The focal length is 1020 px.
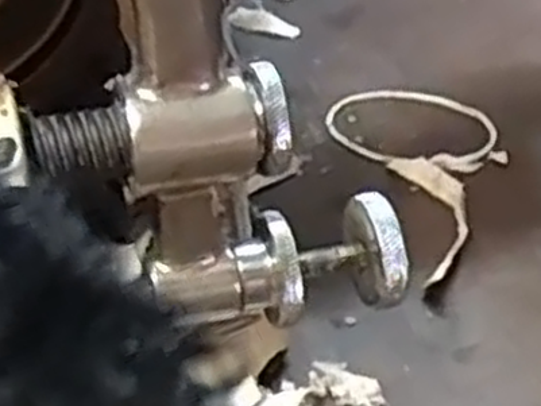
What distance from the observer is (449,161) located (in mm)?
321

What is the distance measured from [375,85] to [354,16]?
67 millimetres

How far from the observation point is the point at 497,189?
0.312m

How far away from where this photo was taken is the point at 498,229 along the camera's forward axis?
0.290m

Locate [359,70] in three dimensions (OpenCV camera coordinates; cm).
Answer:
(3.4, -5.0, 38.4)

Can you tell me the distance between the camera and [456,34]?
41.3 centimetres

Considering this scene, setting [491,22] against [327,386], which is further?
[491,22]

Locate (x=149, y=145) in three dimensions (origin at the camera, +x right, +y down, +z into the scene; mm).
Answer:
(-22, -11, 188)

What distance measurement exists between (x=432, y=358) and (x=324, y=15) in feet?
0.718

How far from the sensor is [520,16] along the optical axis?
42.5 cm

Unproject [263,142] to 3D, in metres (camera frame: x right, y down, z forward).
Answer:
(-0.001, -0.011, 0.193)

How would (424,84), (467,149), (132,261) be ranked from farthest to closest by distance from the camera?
(424,84) > (467,149) > (132,261)

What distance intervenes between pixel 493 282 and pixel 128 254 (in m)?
0.105

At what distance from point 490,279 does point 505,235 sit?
0.023 metres

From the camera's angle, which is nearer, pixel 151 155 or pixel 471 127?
pixel 151 155

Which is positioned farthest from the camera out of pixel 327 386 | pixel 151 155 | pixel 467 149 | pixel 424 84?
pixel 424 84

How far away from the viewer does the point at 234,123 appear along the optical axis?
194 mm

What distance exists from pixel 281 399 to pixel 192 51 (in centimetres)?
8.5

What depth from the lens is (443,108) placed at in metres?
0.355

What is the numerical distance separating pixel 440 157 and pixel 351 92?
0.059m

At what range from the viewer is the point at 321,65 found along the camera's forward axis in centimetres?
39.0

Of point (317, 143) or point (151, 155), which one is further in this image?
point (317, 143)

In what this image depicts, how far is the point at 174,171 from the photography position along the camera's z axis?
0.189 m
